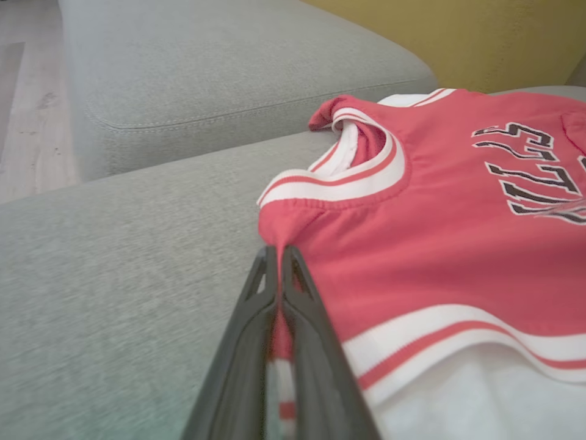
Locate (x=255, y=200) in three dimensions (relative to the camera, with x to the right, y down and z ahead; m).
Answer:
(-0.022, -0.011, 0.171)

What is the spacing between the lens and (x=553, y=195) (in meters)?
0.172

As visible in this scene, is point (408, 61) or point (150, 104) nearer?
point (150, 104)

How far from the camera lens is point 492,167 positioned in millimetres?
184

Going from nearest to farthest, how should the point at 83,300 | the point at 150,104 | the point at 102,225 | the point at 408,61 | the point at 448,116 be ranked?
the point at 83,300 → the point at 102,225 → the point at 448,116 → the point at 150,104 → the point at 408,61

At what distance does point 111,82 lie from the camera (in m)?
0.347

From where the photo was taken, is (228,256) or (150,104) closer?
(228,256)

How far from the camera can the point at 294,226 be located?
11.9 centimetres

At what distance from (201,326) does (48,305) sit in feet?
0.218

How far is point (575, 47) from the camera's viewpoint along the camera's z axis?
0.537 metres

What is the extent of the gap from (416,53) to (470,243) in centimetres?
58.6

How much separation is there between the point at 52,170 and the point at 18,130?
288 mm

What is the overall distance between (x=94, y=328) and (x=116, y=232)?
0.178 feet

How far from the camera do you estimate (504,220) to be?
0.142 metres

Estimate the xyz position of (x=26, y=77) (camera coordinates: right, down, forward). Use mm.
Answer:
(-1097, -591, 1158)

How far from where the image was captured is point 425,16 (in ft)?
1.797

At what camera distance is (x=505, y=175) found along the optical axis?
0.180m

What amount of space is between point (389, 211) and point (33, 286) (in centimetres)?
16.3

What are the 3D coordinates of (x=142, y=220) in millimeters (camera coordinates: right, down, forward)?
(-80, 1, 155)

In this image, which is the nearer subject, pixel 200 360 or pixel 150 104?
pixel 200 360

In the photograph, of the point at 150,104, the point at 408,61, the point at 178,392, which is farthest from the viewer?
the point at 408,61

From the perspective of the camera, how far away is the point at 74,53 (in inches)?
17.37

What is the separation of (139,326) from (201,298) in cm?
2.5
